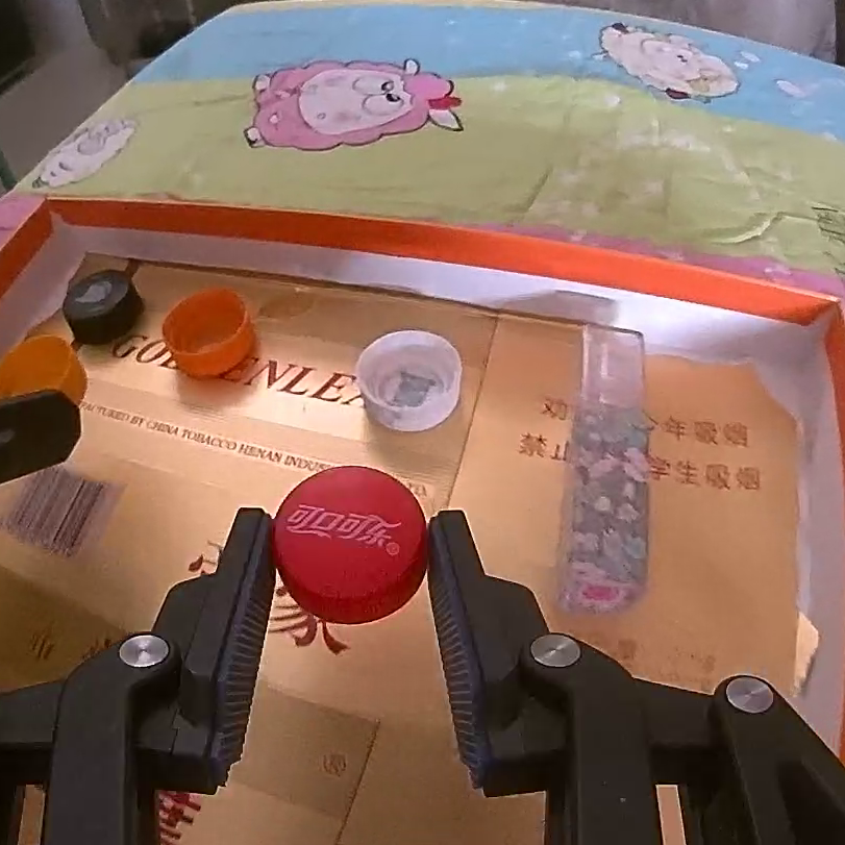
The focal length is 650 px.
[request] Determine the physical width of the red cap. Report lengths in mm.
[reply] 29 millimeters
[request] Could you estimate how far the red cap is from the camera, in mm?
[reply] It's about 115 millimeters away.
